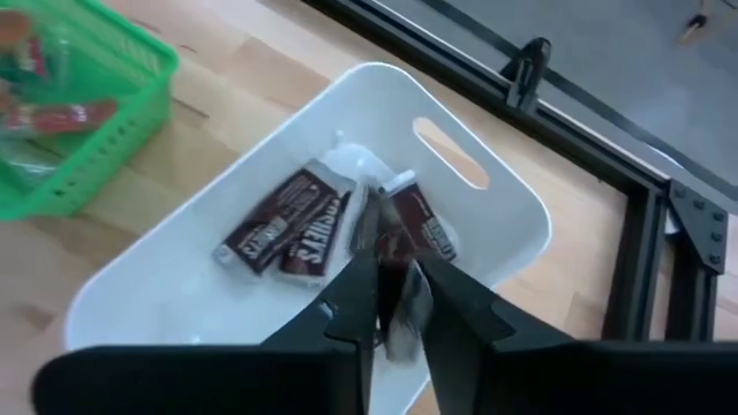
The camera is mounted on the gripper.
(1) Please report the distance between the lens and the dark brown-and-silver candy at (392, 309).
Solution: The depth at the dark brown-and-silver candy at (392, 309) is 0.097 m.
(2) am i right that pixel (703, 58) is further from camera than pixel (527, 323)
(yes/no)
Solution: yes
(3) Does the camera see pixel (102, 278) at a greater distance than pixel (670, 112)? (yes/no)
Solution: no
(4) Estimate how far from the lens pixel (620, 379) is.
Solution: The camera sees pixel (620, 379) at a depth of 0.036 m.
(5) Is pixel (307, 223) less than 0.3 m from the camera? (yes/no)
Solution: yes
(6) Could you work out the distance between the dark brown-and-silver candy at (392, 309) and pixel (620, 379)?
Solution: The dark brown-and-silver candy at (392, 309) and pixel (620, 379) sit about 0.064 m from each other.
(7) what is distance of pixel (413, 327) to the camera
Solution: As far as I can tell, pixel (413, 327) is 0.098 m from the camera.
